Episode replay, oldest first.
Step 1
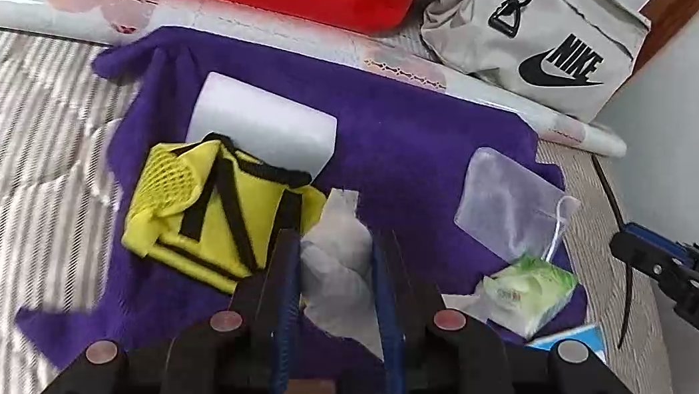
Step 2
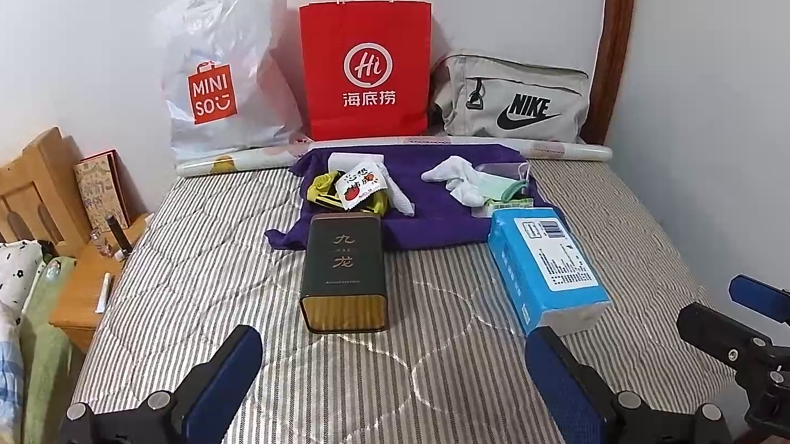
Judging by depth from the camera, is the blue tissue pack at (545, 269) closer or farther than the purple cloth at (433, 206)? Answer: closer
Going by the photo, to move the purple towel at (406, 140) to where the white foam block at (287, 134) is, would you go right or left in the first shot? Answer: left
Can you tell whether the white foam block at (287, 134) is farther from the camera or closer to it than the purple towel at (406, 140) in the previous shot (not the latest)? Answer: closer
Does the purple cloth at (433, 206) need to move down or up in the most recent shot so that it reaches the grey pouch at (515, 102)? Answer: up
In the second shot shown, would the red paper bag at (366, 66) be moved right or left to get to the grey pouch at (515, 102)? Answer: right
